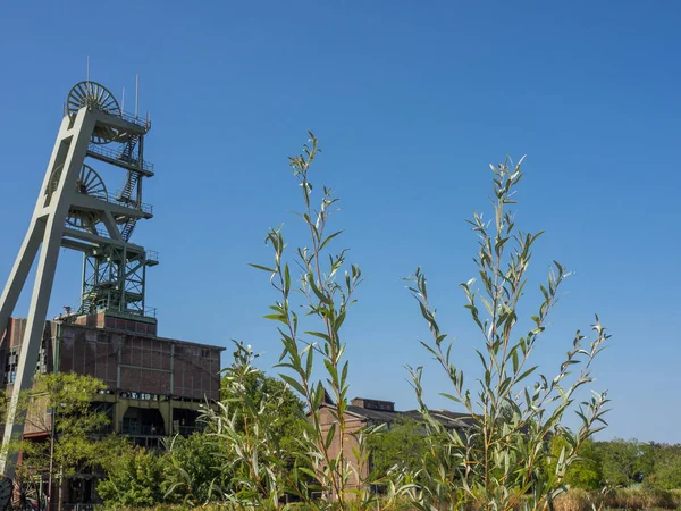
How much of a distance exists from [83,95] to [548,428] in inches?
2086

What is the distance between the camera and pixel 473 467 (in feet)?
13.2

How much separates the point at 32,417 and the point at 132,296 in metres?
11.4

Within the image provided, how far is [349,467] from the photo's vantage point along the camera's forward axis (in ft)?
13.4

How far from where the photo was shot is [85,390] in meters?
34.8

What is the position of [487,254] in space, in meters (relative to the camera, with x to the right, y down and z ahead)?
(0.91, 0.00, 4.18)

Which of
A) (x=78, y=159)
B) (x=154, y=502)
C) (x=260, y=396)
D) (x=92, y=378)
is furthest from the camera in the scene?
(x=78, y=159)

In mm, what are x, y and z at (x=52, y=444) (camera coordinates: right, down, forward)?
(-13955, 9166, 32781)

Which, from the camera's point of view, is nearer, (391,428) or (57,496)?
(57,496)

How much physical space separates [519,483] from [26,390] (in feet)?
129

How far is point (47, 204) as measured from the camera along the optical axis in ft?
156

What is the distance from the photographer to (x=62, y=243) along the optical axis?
4725 cm

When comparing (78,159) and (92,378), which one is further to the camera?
(78,159)

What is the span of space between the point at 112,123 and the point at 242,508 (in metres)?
50.4

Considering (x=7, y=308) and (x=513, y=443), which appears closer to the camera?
(x=513, y=443)

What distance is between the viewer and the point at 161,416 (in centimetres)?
4753

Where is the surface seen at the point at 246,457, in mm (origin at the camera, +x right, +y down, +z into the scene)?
(-526, 1132, 3799)

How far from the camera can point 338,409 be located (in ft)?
12.1

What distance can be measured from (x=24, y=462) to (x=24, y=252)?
49.9 ft

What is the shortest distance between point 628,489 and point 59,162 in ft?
147

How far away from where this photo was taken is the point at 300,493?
3.61m

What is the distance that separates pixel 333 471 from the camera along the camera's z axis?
3.65 m

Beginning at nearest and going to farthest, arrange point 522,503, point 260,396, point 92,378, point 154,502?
point 522,503 < point 260,396 < point 154,502 < point 92,378
